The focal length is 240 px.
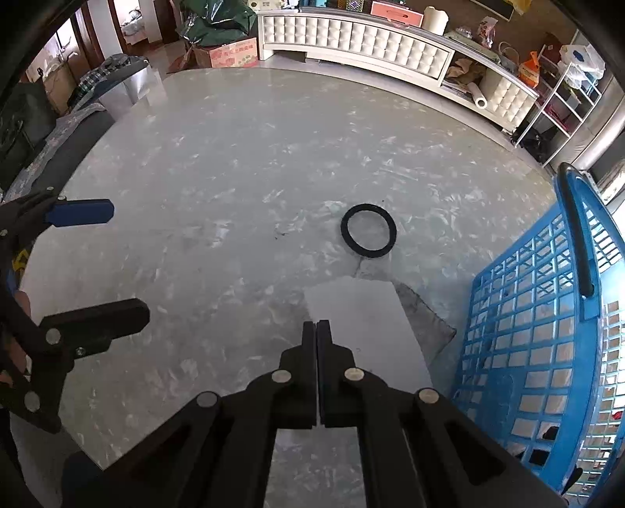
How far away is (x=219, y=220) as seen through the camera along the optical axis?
180 millimetres

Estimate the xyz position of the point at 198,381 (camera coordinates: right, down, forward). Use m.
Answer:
(-0.079, 0.079, 0.136)

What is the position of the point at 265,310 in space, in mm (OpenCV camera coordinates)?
(-33, 30, 157)

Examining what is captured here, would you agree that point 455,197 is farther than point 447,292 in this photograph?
Yes

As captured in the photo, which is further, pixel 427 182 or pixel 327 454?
pixel 427 182

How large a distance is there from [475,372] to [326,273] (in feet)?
0.416

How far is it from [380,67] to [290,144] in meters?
1.329

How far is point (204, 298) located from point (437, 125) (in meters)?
0.337

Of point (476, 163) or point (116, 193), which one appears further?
point (476, 163)

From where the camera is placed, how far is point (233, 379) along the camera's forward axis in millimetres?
139

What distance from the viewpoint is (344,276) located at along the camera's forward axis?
0.552ft

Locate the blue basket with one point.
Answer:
(547, 324)

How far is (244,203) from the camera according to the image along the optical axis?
0.187 meters

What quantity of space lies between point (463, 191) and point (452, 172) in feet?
0.085

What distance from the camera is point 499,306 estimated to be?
0.126 metres

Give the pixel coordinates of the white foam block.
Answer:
(363, 324)

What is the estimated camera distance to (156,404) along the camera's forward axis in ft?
0.412

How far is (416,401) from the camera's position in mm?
61

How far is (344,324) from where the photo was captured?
13.3 cm
